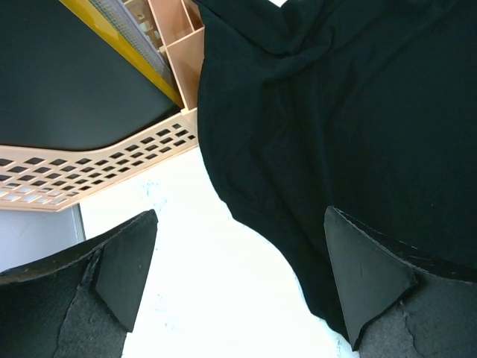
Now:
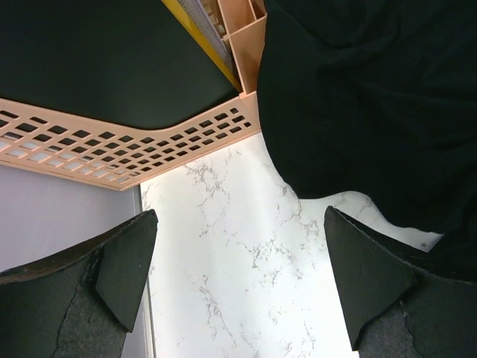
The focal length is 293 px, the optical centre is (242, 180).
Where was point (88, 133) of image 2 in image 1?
[11, 161]
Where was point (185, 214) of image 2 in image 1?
hidden
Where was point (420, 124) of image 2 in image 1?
[355, 131]
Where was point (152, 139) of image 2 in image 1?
[89, 160]
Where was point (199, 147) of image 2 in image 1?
[142, 162]
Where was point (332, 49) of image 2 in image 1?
[271, 60]
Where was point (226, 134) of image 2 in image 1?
[170, 148]
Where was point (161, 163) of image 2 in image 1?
[101, 181]
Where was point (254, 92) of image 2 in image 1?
[195, 108]
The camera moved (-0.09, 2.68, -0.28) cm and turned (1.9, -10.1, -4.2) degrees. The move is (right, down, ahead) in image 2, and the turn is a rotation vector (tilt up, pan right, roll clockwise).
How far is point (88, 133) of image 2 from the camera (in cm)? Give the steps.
Same point in image 1: (11, 161)
Lens distortion: small
Corrected for the turn = (11, 161) rotated by (-1.9, 10.1, 4.2) degrees = (87, 159)
Shift in y = 159 - 133 = 26 px
Pixels from centre = 159 - 180 = -21 px
Depth = (focal length · move down - pixels from centre · move ahead) / shift = (293 · 2.68 - (-21) · (-0.28)) / 26 = (785.24 - 5.88) / 26 = 779.36 / 26 = 30.0 cm
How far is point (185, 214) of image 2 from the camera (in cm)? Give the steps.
Same point in image 1: hidden, so can't triangulate
Depth ≈ 40.8 cm
